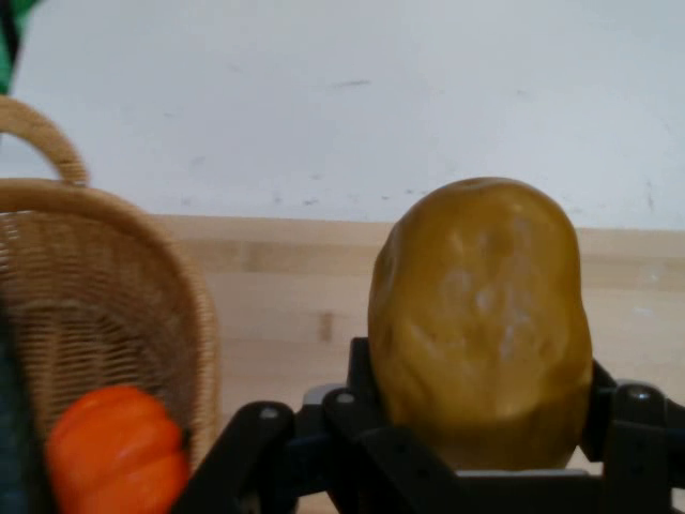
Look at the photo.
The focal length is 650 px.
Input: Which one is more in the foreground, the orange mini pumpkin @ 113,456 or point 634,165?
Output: the orange mini pumpkin @ 113,456
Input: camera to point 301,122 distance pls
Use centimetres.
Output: 51.3 cm
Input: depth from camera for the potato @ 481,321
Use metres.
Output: 0.140 m
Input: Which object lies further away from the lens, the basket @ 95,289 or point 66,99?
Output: point 66,99
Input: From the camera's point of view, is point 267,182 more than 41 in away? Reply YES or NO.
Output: NO
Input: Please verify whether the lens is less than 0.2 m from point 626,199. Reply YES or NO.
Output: NO
